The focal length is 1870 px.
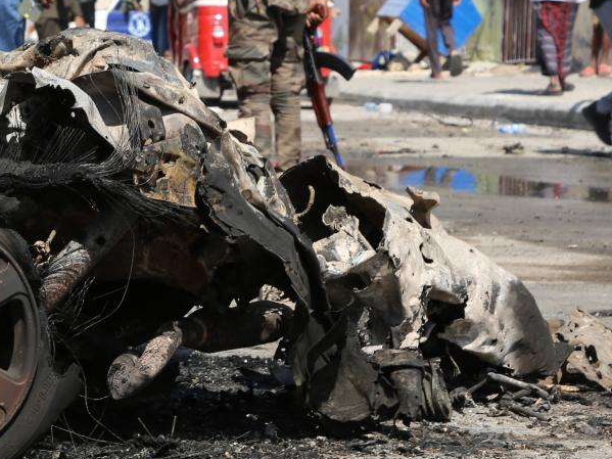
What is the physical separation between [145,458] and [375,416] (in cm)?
63

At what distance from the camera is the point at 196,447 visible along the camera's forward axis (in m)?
4.27

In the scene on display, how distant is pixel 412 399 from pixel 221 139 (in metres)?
0.82

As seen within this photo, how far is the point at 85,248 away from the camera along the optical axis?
396cm

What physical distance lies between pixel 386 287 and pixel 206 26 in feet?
44.9

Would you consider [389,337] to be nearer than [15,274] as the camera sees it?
No

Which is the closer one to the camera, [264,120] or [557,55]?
[264,120]

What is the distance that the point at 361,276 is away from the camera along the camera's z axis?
14.6ft

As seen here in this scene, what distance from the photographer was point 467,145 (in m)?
14.8

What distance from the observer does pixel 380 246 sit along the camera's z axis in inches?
181

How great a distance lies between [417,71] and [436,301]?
784 inches

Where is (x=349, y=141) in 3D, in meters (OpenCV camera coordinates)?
(0.34, -0.69, 14.71)

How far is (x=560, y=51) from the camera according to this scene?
19.0m

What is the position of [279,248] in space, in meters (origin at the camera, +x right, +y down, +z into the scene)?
(-0.06, 0.04, 4.04)

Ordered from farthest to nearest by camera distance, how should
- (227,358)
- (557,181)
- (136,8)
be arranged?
1. (136,8)
2. (557,181)
3. (227,358)

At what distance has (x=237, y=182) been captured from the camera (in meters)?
4.10

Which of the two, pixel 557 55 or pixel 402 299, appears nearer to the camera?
pixel 402 299

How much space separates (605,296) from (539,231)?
6.85 ft

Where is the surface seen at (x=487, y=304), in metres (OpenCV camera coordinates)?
(0.47, 0.19, 4.92)

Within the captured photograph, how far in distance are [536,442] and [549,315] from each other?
1.97 meters

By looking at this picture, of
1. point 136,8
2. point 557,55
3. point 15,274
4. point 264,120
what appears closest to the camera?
point 15,274

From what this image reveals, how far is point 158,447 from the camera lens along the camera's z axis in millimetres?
4229

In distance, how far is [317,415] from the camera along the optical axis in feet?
14.5
